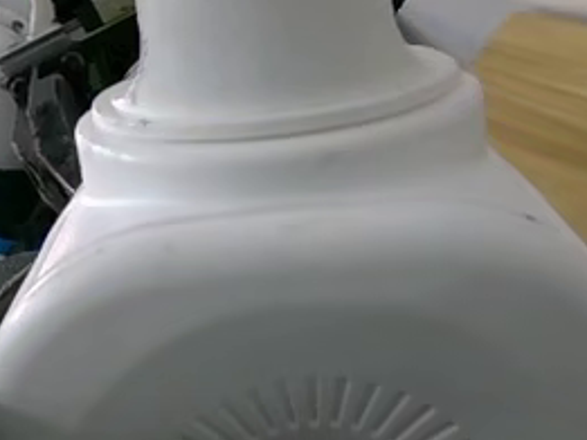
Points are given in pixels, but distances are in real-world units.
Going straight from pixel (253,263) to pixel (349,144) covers 1.2 cm.
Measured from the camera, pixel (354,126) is 6.9 cm away.
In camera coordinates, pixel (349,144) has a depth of 6.9 cm.
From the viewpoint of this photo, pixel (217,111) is 7.0 cm away.
